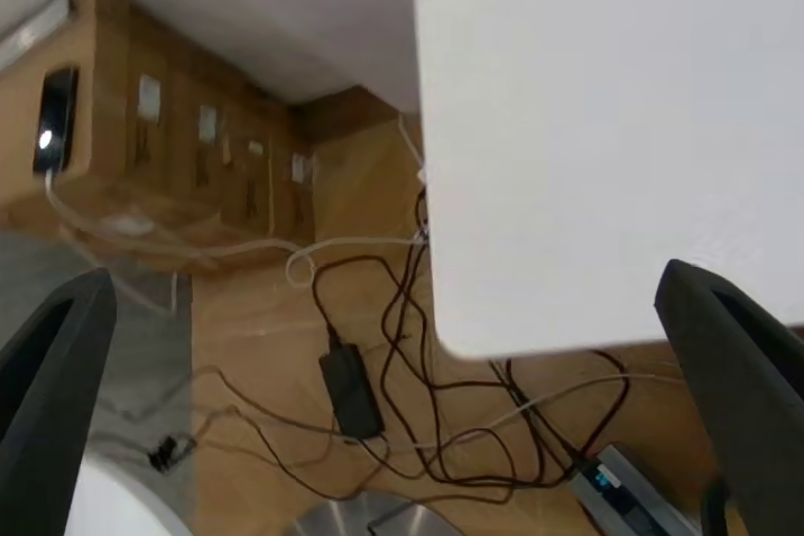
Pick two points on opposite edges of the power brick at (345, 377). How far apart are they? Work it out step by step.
Physical size ≈ 21.6 cm
Endpoints: (334, 338), (364, 438)
Size in pixels = √((364 − 334)² + (438 − 338)²) = 104 px
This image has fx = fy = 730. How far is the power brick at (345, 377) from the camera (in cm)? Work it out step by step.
Distance from the camera = focal length × physical size ÷ size in pixels = 730 × 21.6 ÷ 104 = 151.6 cm
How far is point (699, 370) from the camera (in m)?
0.109
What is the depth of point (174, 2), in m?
1.137
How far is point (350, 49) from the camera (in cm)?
128.1
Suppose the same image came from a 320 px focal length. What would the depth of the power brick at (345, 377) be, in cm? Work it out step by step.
Distance from the camera = focal length × physical size ÷ size in pixels = 320 × 21.6 ÷ 104 = 66.5 cm
